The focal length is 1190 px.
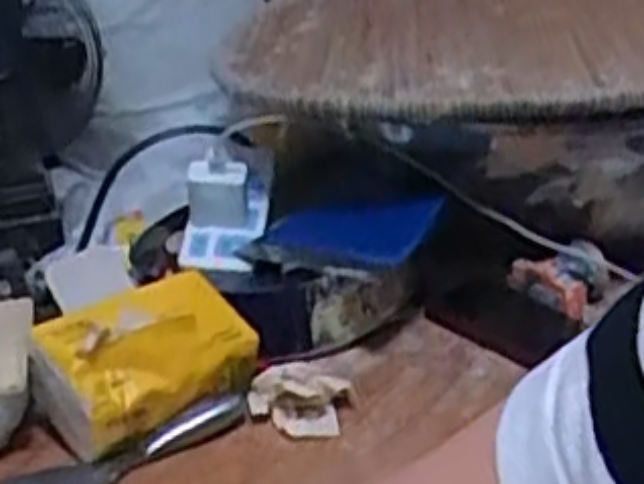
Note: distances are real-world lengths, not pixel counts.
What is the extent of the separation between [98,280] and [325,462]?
0.292 meters

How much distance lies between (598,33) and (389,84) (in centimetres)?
21.9

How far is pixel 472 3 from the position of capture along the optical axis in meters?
1.248

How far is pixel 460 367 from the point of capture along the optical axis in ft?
3.242

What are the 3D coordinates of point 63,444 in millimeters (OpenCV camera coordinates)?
(-207, 162, 953)

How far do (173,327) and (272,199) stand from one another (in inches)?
10.38

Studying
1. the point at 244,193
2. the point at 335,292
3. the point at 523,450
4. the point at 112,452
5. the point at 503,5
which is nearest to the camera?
the point at 523,450

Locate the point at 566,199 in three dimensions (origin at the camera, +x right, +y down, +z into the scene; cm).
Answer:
(22.6, -4.0, 109.6)

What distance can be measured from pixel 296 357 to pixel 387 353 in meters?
0.083

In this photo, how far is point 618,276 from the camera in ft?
3.468

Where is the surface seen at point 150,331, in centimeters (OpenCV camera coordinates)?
(-13.1, 6.9, 91.4)

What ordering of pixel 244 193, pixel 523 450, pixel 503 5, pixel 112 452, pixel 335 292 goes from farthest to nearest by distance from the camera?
pixel 503 5, pixel 244 193, pixel 335 292, pixel 112 452, pixel 523 450

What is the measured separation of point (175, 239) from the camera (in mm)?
1137

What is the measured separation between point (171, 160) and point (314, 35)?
8.28 inches

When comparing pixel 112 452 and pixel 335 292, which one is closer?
pixel 112 452

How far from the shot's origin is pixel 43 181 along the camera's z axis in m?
1.318

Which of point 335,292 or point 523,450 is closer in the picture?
point 523,450

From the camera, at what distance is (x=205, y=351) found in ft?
3.014

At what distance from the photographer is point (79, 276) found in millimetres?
1036

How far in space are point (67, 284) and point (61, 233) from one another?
27.7 centimetres

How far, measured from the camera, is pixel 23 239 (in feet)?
4.379

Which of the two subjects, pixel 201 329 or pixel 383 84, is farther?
pixel 383 84

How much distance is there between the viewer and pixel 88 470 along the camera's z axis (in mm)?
892
